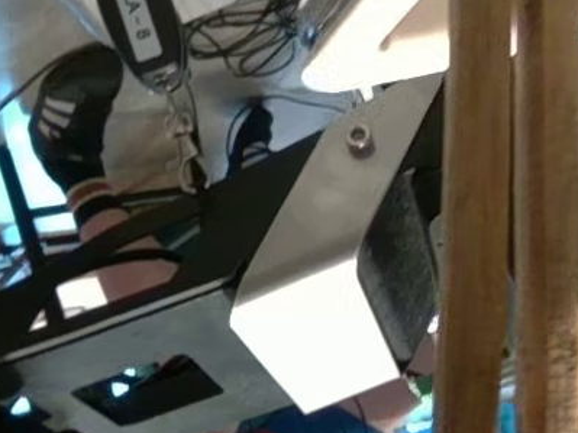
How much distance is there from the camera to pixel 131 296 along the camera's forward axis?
0.349 meters

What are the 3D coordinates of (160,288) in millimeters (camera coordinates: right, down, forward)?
(-48, 27, 345)

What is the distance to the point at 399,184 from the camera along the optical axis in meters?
0.340

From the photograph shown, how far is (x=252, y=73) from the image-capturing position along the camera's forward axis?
144.6 cm

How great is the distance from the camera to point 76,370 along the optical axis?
365 mm

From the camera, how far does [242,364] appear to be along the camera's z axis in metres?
0.390

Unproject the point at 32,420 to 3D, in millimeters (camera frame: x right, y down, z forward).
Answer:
(-109, 86, 389)

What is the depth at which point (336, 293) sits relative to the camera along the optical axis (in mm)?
338

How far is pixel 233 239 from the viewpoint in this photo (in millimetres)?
344

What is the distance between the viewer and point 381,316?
1.184ft

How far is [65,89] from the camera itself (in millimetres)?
1280
